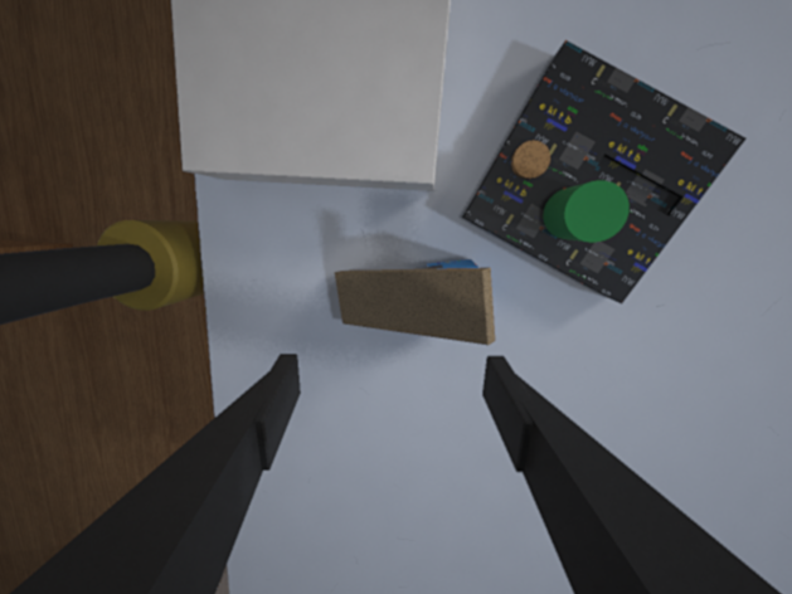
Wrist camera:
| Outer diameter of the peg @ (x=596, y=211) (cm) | 4 |
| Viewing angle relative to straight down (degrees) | 13 |
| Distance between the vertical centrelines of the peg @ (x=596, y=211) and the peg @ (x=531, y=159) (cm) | 5 |
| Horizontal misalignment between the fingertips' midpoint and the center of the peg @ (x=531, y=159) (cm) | 13 |
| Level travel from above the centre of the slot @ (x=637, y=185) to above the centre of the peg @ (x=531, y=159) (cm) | 8 |
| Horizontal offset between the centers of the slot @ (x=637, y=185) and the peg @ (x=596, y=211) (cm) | 5 |
